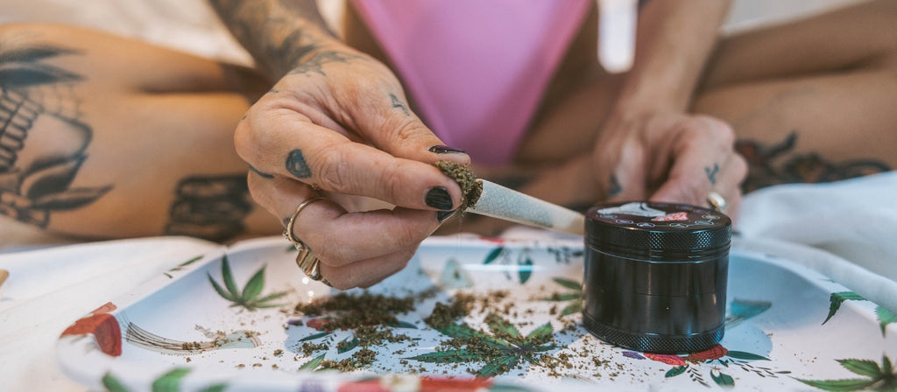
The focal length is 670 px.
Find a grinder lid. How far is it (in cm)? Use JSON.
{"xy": [658, 228], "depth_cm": 26.4}
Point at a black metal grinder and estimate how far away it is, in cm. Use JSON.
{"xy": [656, 276], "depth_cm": 26.5}
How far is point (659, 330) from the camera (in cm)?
26.9
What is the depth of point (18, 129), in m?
0.361
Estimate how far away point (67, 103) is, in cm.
37.5
